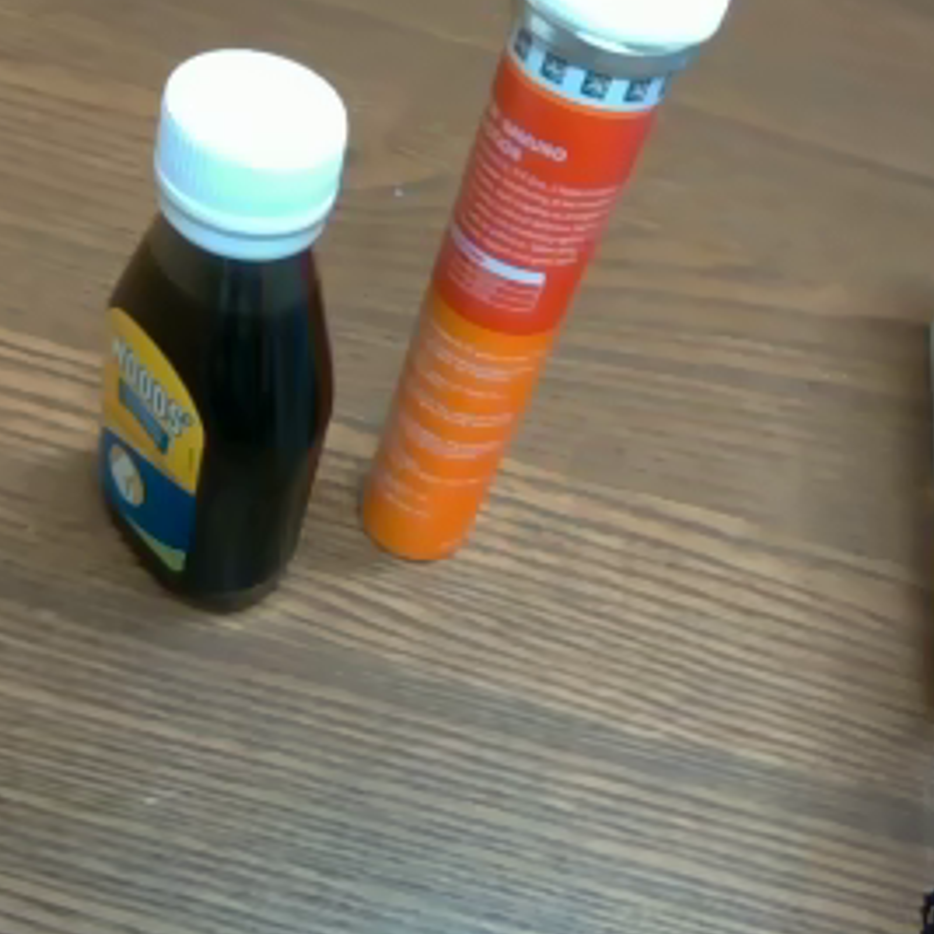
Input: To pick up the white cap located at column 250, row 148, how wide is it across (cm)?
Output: Roughly 2.8 cm.
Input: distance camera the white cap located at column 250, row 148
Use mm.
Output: Roughly 172 mm.
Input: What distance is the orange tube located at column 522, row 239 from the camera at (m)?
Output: Roughly 0.199 m.
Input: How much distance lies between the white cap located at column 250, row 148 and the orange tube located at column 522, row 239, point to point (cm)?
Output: Roughly 5.3 cm.
